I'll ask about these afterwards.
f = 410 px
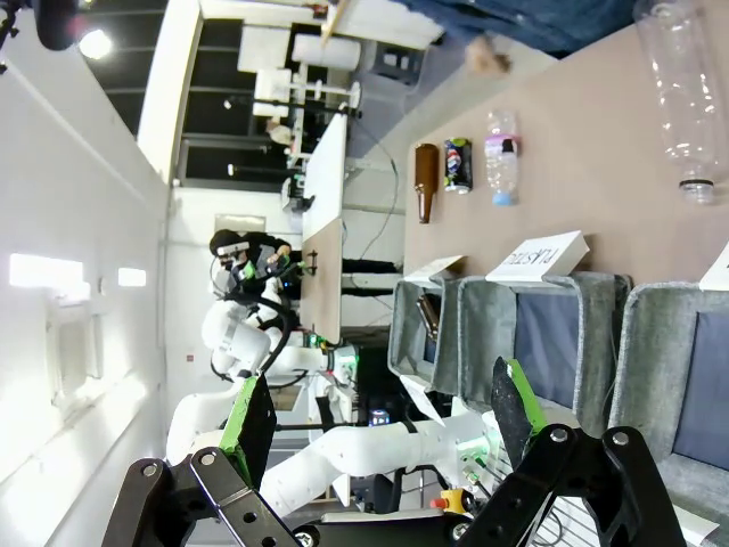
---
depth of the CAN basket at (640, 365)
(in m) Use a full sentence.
The estimated depth of the CAN basket at (640, 365) from the camera is 0.36 m.
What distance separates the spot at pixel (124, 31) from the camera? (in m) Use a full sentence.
The spot at pixel (124, 31) lies at roughly 4.92 m from the camera.
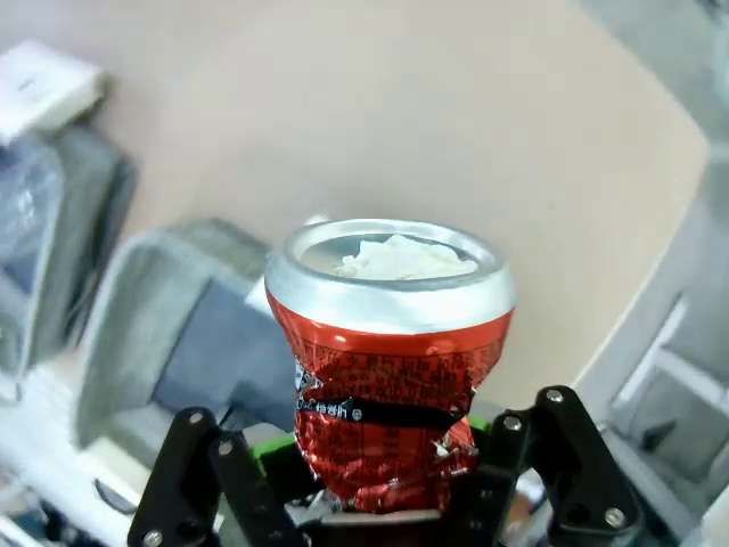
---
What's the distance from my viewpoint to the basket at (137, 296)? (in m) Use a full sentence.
The distance between the camera and the basket at (137, 296) comes out to 0.29 m.
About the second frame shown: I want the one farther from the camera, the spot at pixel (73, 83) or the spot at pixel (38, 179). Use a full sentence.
Between the spot at pixel (73, 83) and the spot at pixel (38, 179), the one lying at greater depth is the spot at pixel (38, 179).
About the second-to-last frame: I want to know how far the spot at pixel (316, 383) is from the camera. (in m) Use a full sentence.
From the lens, the spot at pixel (316, 383) is about 2.11 m away.
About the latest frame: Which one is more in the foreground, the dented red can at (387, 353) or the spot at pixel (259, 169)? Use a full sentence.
Checking the dented red can at (387, 353) against the spot at pixel (259, 169), the one with less depth is the dented red can at (387, 353).
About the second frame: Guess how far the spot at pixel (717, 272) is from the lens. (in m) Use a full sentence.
The picture puts the spot at pixel (717, 272) at a depth of 1.18 m.
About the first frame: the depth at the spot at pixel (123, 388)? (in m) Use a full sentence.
The depth of the spot at pixel (123, 388) is 3.37 m.
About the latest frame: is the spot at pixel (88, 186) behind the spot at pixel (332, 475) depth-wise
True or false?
true
